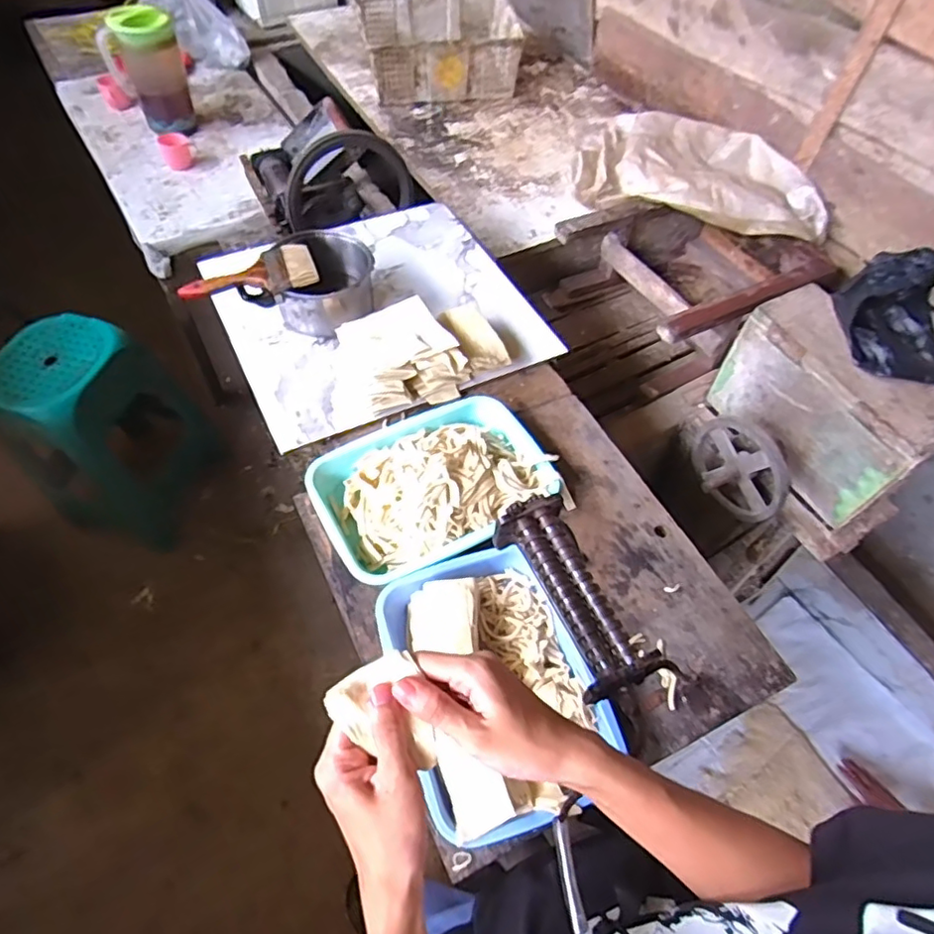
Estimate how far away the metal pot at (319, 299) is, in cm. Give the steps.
Opposite edges: (237, 289), (373, 289)
True span ≈ 22.7 cm
Apparent span = 373 - 237 = 136 px
Focal length ≈ 590 px
Distance from the camera = focal length · true span / apparent span = 590 · 22.7 / 136 = 98.5 cm
